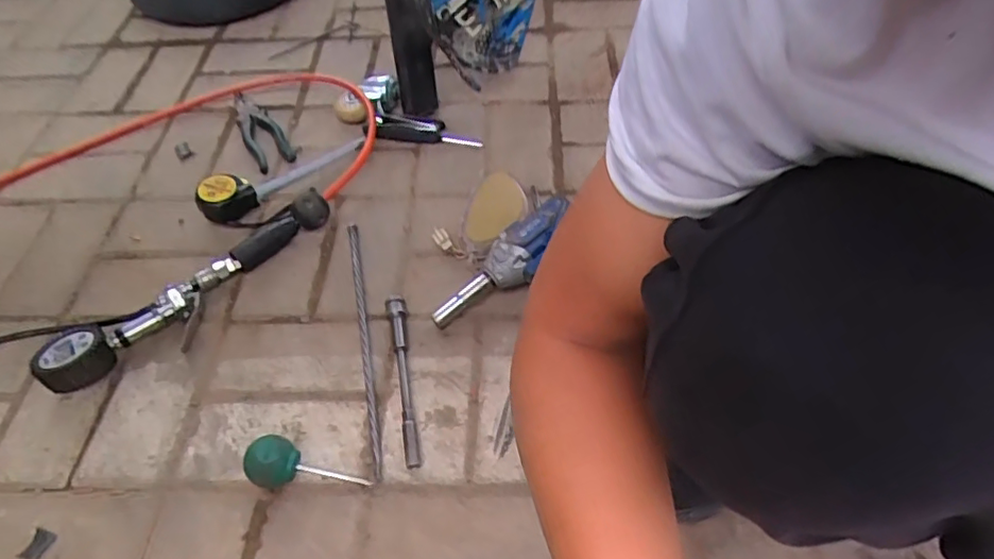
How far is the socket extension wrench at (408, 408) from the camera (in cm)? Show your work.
Edges: (395, 296), (417, 468)
Real size across the view ~ 18.3 cm
Size in the image = sqrt((417 - 395)**2 + (468 - 296)**2) = 173 px
Focal length ~ 610 px
Depth = focal length * real size / size in the image = 610 * 18.3 / 173 = 64.5 cm
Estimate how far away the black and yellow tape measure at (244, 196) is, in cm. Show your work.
Edges: (196, 189), (362, 147)
Real size across the view ~ 22.9 cm
Size in the image = sqrt((362 - 196)**2 + (189 - 147)**2) = 171 px
Depth = focal length * real size / size in the image = 610 * 22.9 / 171 = 81.7 cm
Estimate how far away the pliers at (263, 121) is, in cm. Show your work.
Edges: (243, 94), (284, 160)
Real size across the view ~ 11.5 cm
Size in the image = sqrt((284 - 243)**2 + (160 - 94)**2) = 78 px
Depth = focal length * real size / size in the image = 610 * 11.5 / 78 = 89.9 cm
